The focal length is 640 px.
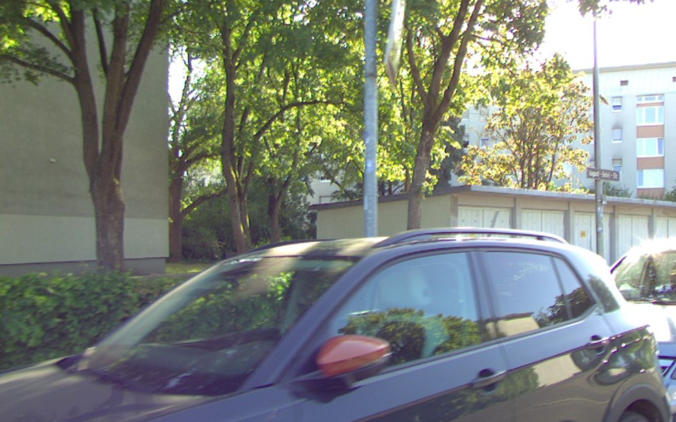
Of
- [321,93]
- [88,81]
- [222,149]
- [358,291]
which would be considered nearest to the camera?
[358,291]

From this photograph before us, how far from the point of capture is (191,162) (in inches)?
1679

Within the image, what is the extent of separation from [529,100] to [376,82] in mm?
9009

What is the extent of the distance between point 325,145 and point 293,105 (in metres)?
11.7

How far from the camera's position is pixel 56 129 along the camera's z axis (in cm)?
1982

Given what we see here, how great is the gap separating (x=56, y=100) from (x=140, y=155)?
4.26m

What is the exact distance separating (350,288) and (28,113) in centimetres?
1827

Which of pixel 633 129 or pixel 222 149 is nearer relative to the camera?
pixel 222 149

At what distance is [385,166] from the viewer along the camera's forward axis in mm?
27238

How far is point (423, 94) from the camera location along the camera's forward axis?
11.8 meters

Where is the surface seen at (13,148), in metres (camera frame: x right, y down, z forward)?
(-9.16, -1.69, 18.33)

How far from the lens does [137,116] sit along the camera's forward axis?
2352cm

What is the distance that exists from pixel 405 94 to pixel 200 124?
11611 mm

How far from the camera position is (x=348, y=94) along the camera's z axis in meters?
15.4

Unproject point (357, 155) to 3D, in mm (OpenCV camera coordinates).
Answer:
(721, -2028, 24550)

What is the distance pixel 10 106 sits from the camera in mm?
18226

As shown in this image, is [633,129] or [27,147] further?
[633,129]

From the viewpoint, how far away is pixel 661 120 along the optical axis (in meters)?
55.4

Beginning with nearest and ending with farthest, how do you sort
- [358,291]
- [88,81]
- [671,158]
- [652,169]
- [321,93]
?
[358,291] → [88,81] → [321,93] → [671,158] → [652,169]

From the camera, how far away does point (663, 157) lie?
5525 cm

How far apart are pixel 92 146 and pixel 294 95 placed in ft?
19.3

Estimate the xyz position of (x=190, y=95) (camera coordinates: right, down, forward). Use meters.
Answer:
(-6.88, -5.16, 30.28)

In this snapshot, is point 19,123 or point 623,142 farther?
point 623,142
